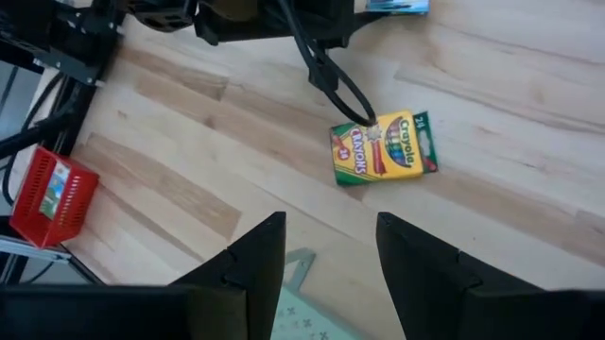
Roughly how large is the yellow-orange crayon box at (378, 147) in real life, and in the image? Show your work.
Actual span ≈ 9.5 cm
Edge pixels: (333, 154), (417, 142)
Span in pixels = sqrt((417 - 333)^2 + (154 - 142)^2) = 85 px
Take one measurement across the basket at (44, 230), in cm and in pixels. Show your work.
Actual span ≈ 12.6 cm
Edge pixels: (21, 190), (85, 214)
Span in pixels = sqrt((85 - 21)^2 + (214 - 190)^2) = 68 px
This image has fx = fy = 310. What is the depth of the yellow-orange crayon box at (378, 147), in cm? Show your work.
Depth = focal length * actual span / span in pixels = 310 * 9.5 / 85 = 34.6 cm
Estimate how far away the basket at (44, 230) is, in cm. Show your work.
Depth = focal length * actual span / span in pixels = 310 * 12.6 / 68 = 57.4 cm
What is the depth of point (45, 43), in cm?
49.4
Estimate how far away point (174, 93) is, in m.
0.512
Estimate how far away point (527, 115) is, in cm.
32.3
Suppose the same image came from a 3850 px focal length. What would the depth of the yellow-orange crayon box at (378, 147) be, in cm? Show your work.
Depth = focal length * actual span / span in pixels = 3850 * 9.5 / 85 = 430.3 cm
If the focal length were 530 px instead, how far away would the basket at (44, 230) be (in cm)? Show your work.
Depth = focal length * actual span / span in pixels = 530 * 12.6 / 68 = 98.2 cm
